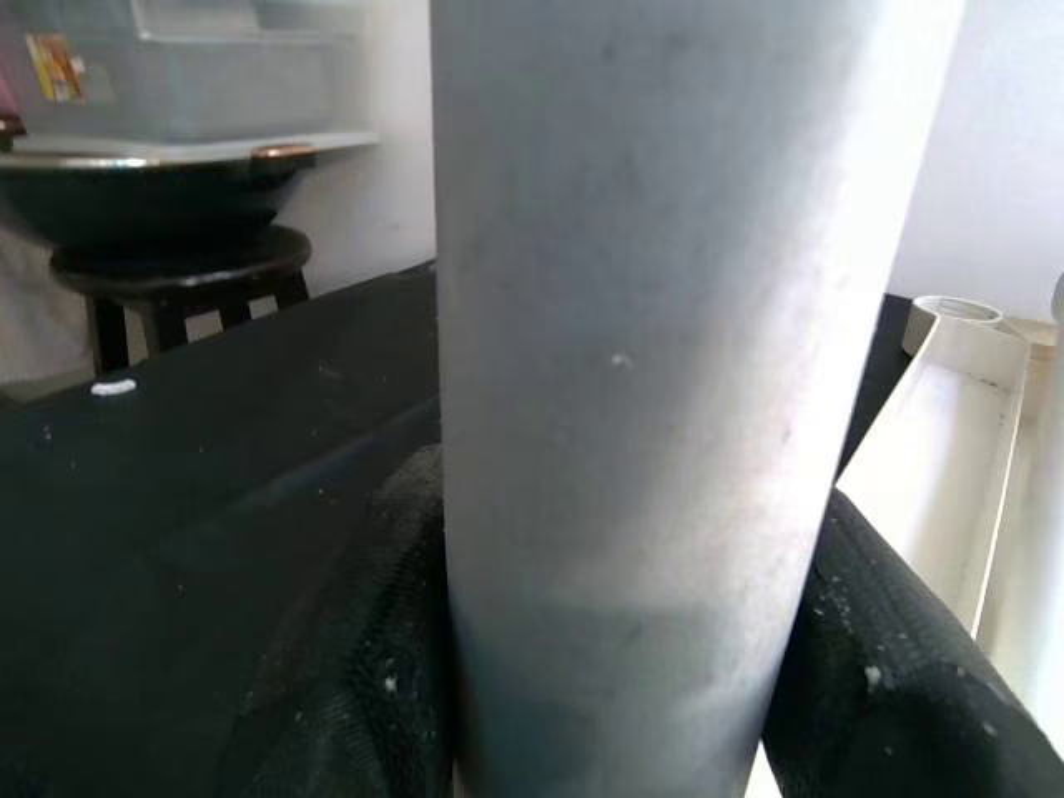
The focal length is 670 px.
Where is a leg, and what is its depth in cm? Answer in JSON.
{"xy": [665, 333], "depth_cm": 5.0}
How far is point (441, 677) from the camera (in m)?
0.067
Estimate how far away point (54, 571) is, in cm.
23.9
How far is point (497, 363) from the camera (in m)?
0.054
